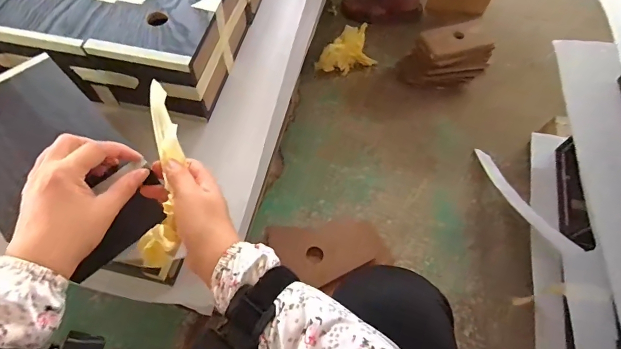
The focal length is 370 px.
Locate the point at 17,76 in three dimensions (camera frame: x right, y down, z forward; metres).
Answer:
(-0.331, -0.111, 0.420)

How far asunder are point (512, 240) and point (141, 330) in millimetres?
799

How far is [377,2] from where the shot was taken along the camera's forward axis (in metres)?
1.204

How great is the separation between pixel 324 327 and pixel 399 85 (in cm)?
91.0

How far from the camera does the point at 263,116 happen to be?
53.7cm

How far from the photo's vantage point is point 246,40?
0.624 meters

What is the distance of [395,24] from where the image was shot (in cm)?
117.9

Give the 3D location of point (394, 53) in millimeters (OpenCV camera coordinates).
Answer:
(258, -369, 1139)

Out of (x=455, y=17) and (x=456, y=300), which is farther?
(x=455, y=17)

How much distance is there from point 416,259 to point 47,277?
0.722 meters

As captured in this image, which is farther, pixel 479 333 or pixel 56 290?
pixel 479 333

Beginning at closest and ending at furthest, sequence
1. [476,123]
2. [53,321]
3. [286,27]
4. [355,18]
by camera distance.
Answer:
1. [53,321]
2. [286,27]
3. [476,123]
4. [355,18]

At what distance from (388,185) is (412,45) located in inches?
19.44

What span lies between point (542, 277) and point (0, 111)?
2.835 ft

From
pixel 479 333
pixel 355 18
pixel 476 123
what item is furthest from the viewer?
pixel 355 18

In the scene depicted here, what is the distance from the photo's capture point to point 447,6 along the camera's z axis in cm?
125.9

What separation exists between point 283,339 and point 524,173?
83.9 centimetres

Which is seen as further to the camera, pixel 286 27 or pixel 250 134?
pixel 286 27

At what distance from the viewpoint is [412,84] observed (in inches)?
41.48

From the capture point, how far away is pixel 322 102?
3.418 ft

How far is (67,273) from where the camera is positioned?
300mm

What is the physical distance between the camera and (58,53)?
456 mm

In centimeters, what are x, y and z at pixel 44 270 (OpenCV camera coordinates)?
(-20.1, 7.2, 28.0)
